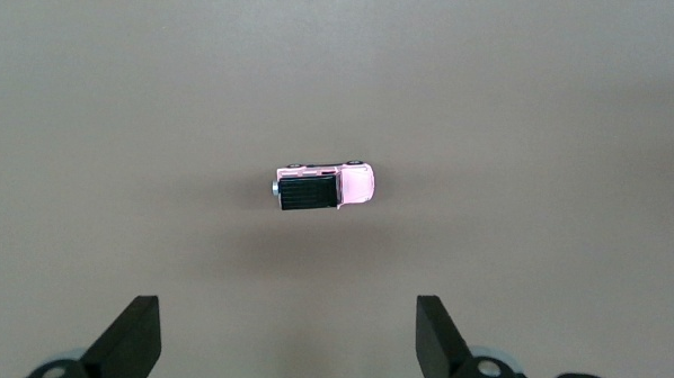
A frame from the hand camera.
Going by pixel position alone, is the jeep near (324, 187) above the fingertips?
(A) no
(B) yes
B
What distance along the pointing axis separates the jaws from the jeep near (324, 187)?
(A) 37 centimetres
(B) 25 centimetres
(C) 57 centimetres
A
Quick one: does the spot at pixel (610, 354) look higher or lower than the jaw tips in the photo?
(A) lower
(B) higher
A
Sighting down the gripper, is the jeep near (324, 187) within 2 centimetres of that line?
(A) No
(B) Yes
A
